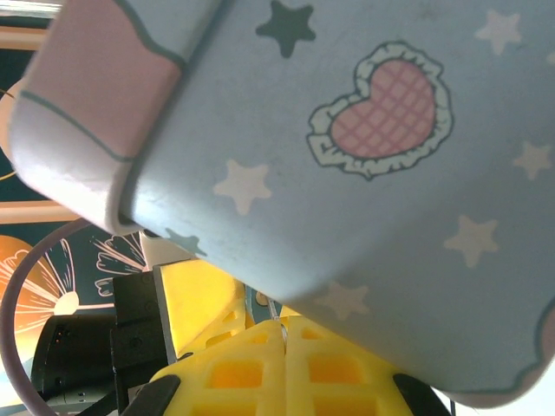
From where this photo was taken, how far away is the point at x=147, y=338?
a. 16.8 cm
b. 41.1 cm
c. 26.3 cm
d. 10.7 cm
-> a
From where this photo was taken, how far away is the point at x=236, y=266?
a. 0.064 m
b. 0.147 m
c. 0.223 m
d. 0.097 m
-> a
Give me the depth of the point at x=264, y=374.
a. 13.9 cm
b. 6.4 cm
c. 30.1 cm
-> b
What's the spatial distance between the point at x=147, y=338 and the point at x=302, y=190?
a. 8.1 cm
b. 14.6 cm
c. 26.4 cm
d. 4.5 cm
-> b
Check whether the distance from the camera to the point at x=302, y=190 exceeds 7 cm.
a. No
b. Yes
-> a
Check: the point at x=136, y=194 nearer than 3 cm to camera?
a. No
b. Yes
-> a
